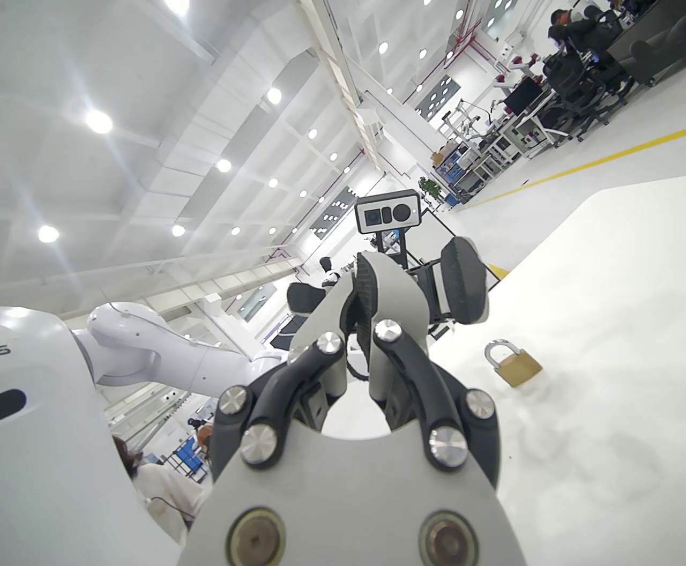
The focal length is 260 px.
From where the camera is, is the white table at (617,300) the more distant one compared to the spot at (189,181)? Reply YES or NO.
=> NO
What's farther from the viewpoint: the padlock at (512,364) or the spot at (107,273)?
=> spot at (107,273)
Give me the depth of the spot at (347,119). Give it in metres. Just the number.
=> 5.890
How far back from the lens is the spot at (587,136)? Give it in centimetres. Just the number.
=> 305.7
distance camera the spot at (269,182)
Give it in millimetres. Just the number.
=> 5450
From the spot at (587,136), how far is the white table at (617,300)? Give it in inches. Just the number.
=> 167.0
